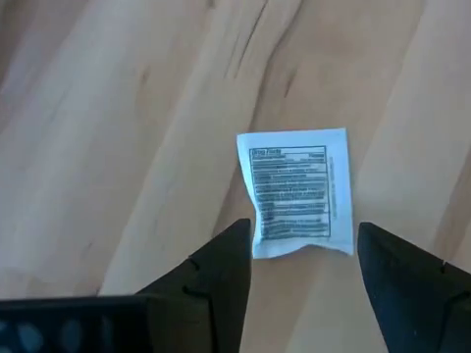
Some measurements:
(1) How far sideways, vertically and forward or back is the white packet at (292,161) from the tool tip (millimetres)?
Solution: Left 4 millimetres, up 14 millimetres, forward 40 millimetres
